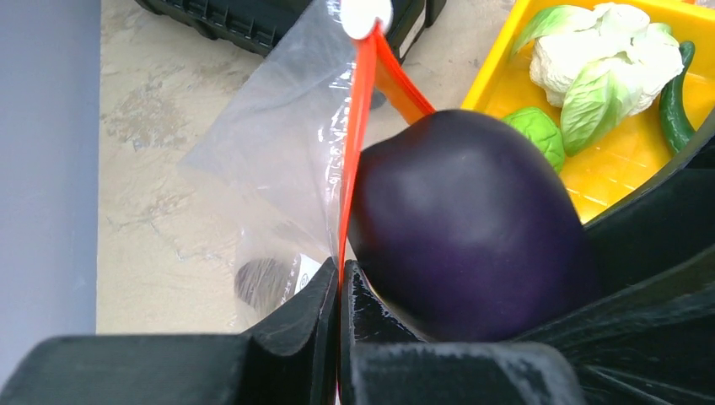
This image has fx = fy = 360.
Operator: Which is the closer of the two, pixel (5,146) or the zipper at (357,126)?
Robot: zipper at (357,126)
Operator: Which has the lower depth value, pixel (693,224) or pixel (382,308)?
Robot: pixel (382,308)
Operator: Work out how far pixel (576,345) is from the camera's viewpoint. Give it in cm. Leave out the unit.
Robot: 9.5
Operator: How far away from the viewer does pixel (618,337) sit, in cm? Leave out the unit.
Robot: 8.8
